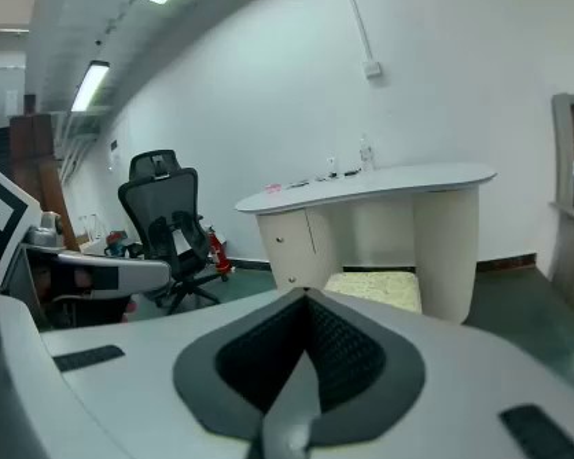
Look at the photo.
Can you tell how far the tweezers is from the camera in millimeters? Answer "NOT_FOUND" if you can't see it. NOT_FOUND
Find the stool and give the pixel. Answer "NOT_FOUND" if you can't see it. (x=381, y=286)
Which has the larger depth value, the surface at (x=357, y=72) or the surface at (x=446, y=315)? the surface at (x=357, y=72)
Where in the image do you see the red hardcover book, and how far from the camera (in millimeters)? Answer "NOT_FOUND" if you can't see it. NOT_FOUND
